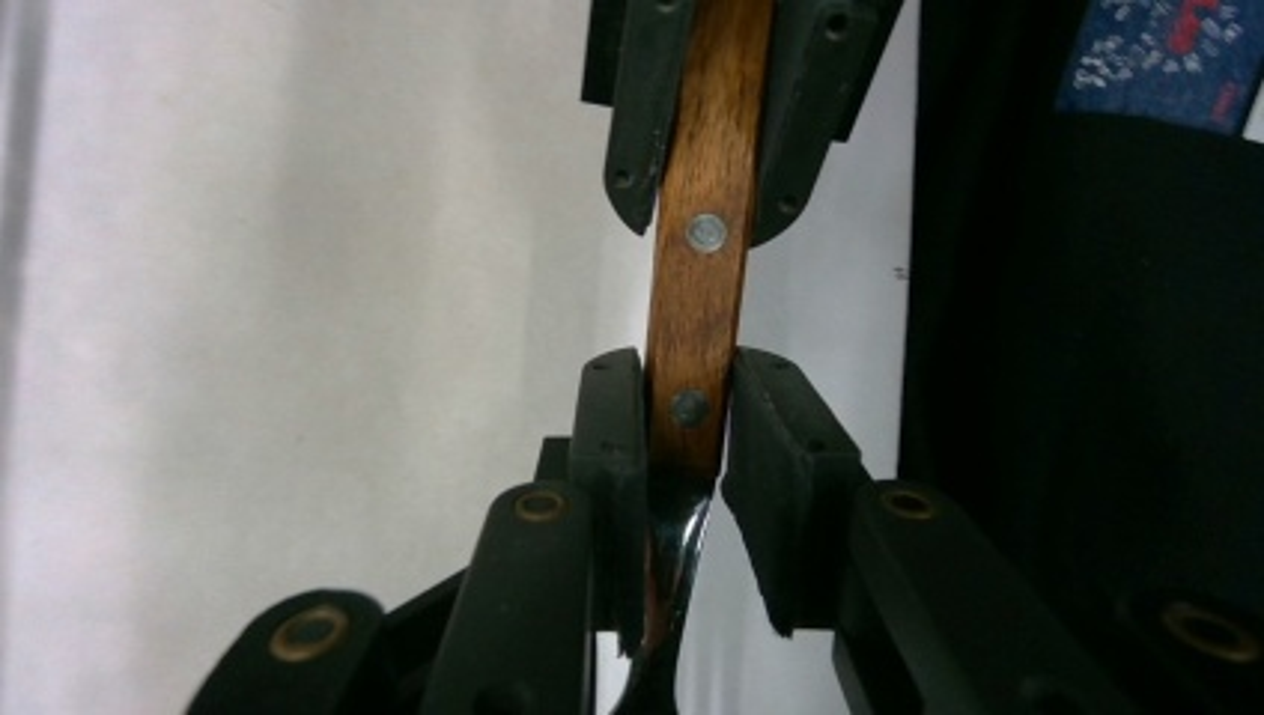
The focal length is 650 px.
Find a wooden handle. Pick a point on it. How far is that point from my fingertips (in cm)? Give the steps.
Where the fingertips would meet: pixel (686, 401), depth ≈ 11.4 cm
Wooden handle: pixel (708, 180), depth ≈ 8.4 cm
Forward = object depth - fingertip depth = 8.4 - 11.4 = -3.0 cm
Right of the fingertips ≈ 0.0 cm
Down from the fingertips ≈ -3.1 cm
Straight-line distance = sqrt(forward^2 + right^2 + down^2) = sqrt((-3.0)^2 + 0.0^2 + (-3.1)^2) = 4.3 cm
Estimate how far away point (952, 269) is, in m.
0.183
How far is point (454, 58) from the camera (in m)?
0.160
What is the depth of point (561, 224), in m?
0.156
